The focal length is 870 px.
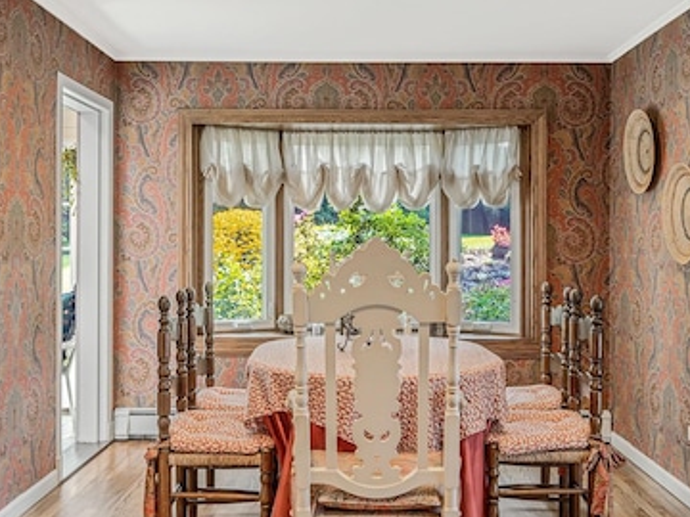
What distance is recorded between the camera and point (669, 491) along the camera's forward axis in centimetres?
450

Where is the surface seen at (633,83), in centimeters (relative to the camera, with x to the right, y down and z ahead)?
(176, -107, 524)

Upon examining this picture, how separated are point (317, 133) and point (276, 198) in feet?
1.76

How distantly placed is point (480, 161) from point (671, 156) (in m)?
1.61

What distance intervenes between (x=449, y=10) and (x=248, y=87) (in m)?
1.77

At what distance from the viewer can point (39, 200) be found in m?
4.45

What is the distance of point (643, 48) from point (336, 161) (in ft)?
6.99

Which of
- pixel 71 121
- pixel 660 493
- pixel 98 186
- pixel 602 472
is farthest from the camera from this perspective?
pixel 71 121

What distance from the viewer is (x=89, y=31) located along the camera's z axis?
5.01 meters

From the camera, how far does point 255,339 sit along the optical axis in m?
5.83

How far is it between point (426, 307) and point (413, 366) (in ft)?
2.59

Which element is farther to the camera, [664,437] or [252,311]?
[252,311]

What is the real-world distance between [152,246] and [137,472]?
1.53m

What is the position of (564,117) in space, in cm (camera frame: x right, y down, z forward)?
(146, -94, 573)

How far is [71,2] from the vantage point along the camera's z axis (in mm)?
4415

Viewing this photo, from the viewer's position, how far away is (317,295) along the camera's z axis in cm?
274

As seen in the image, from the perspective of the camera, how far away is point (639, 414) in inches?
199

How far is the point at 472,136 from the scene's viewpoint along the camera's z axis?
5945 mm

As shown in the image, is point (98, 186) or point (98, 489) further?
point (98, 186)

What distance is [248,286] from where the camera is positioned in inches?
240

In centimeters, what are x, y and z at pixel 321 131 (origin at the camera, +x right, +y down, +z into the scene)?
(-16, -88, 600)

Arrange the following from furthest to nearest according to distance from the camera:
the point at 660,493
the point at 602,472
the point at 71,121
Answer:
the point at 71,121, the point at 660,493, the point at 602,472

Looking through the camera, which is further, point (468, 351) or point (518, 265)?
point (518, 265)
